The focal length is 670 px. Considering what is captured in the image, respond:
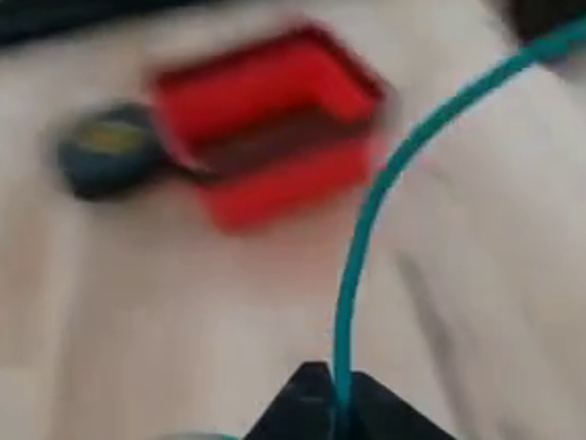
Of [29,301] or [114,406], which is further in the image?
[29,301]

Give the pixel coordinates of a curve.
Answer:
(478,93)

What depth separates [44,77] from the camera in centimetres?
52.2

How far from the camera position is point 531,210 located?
34.0 centimetres

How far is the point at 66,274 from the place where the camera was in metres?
0.350

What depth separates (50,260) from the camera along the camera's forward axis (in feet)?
1.188

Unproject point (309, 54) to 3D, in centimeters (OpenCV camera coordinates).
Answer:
(1.0, -9.9, 41.5)

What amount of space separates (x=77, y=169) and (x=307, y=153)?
14.6 centimetres

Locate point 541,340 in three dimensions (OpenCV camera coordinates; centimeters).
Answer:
(10.6, 5.1, 28.2)

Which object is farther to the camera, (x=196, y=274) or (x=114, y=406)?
(x=196, y=274)

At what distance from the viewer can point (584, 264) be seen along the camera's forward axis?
1.016 feet

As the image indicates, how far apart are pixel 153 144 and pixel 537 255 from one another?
0.727 ft

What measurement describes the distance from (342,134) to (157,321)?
12.9cm

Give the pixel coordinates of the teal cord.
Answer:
[338, 352]

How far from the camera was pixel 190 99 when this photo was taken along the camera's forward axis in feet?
1.329

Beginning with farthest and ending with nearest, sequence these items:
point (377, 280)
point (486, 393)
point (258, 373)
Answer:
1. point (377, 280)
2. point (258, 373)
3. point (486, 393)

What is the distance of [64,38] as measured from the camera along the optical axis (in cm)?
56.9

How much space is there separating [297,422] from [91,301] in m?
0.274

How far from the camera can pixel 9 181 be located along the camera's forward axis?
1.390ft
